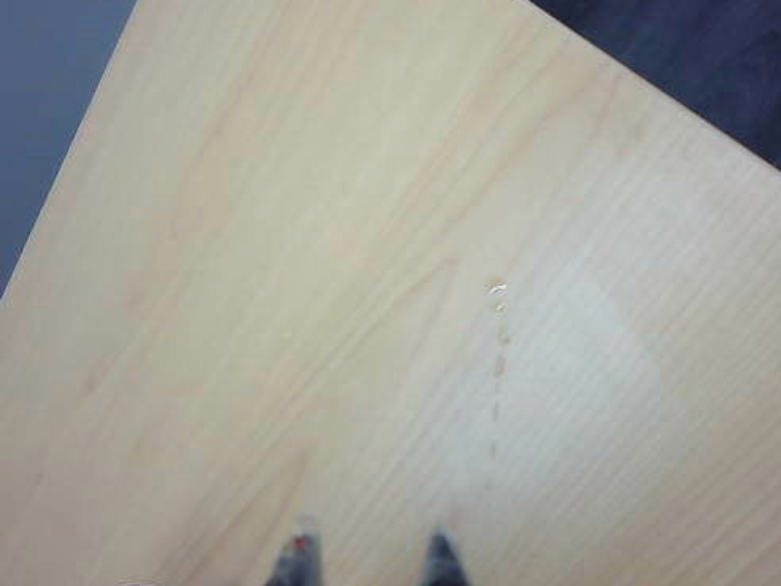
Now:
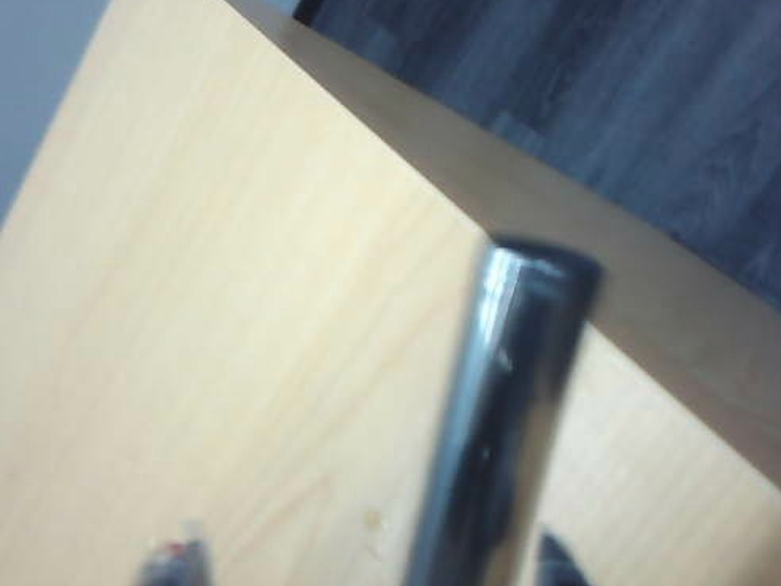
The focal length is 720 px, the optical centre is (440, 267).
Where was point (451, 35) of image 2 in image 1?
out of view
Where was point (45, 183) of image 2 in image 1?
[138, 48]
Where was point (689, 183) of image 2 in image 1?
[720, 83]
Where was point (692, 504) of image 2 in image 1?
[775, 229]
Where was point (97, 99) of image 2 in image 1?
out of view
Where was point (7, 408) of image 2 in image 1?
[119, 248]
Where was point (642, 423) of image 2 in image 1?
[735, 177]
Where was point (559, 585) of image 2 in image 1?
on the gripper
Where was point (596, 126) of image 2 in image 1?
[629, 26]
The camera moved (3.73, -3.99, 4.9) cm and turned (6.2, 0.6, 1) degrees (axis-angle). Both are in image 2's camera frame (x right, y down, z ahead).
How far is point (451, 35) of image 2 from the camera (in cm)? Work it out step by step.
Match in image 1: out of view, so can't triangulate
Estimated depth ≈ 142.8 cm
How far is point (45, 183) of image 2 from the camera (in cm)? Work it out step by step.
Match in image 1: (138, 48)
Lens distortion: small
With the camera's turn undone = (138, 48) rotated by (-6.2, -0.6, -1) degrees = (134, 135)
Disparity in x = 134 - 45 = 89 px
Pixels from centre = 134 - 440 = -306 px
Depth = (focal length × move right - pixels from centre × move ahead) / disparity = (720 × 3.73 - (-306) × 4.9) / 89 = (2685.6 - (-1499.4)) / 89 = 4185 / 89 = 47.0 cm
